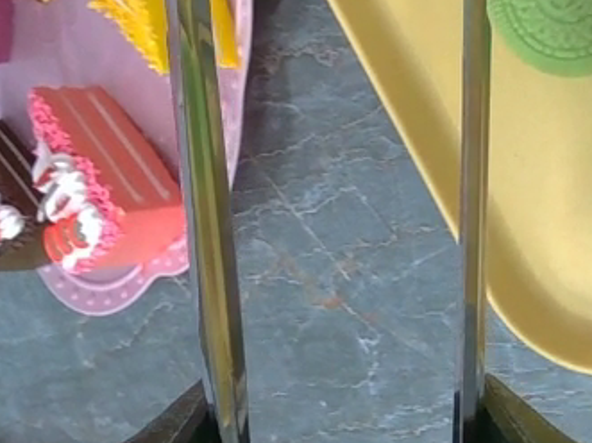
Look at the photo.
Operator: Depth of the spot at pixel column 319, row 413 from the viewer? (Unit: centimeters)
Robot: 29.4
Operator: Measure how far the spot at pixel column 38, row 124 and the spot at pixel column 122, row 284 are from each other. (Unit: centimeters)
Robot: 7.3
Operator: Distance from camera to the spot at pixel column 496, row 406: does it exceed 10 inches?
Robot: no
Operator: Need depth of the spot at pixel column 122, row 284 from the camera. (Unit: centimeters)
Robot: 32.7
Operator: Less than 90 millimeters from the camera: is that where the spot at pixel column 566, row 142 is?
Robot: no
